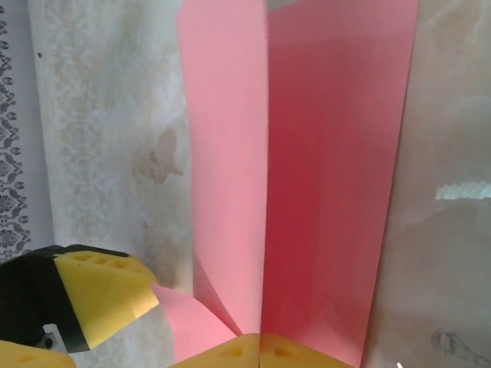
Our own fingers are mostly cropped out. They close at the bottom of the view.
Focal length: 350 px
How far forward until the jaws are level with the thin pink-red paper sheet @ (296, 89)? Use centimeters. ~4.0 centimeters
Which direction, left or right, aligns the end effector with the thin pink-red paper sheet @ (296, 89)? right
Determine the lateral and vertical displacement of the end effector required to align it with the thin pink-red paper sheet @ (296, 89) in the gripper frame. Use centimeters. right 1.0 centimeters; up 6.2 centimeters
